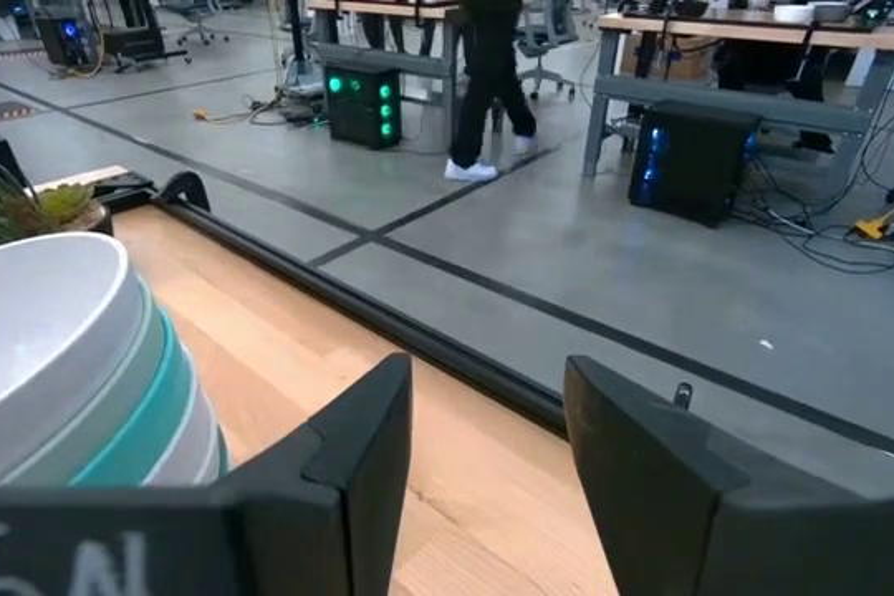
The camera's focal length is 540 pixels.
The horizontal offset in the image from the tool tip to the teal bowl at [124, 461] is 4.4in left.
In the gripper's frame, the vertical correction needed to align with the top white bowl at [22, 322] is 1.7in down.
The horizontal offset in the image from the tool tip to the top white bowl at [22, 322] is 7.9in left.
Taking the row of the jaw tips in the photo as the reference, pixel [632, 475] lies below it.
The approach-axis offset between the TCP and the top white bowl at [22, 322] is 5.2in.
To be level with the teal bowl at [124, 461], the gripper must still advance 1.9in.
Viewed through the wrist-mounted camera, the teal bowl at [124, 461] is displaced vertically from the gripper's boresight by 2.3in down.
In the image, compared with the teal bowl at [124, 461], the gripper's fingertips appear higher.
